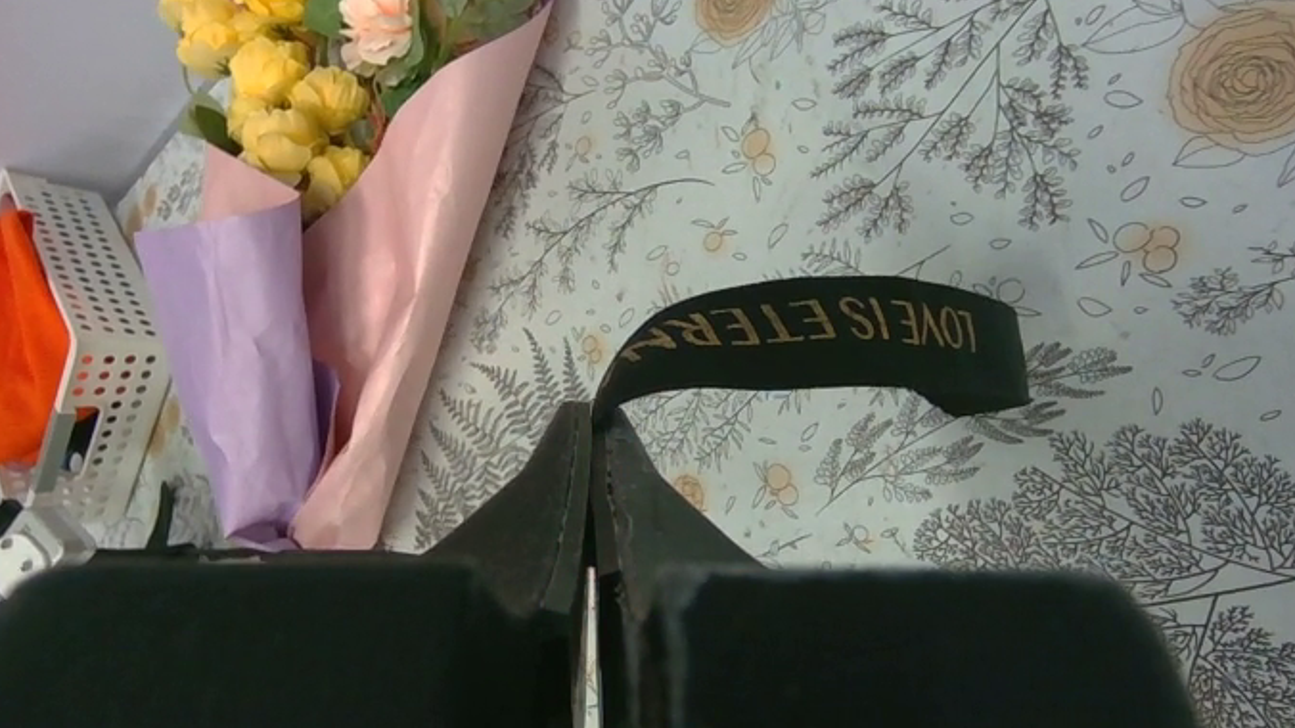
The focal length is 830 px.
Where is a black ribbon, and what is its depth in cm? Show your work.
Pixel: (815, 332)
Endpoints: (812, 278), (812, 387)
Size in the image = 387 − 278 = 109 px
True size ≈ 2.1 cm
Depth = focal length × true size ÷ size in the image = 830 × 2.1 ÷ 109 = 16.0 cm
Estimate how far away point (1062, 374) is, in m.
0.253
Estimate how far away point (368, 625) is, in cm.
3.2
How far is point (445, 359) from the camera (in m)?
0.450
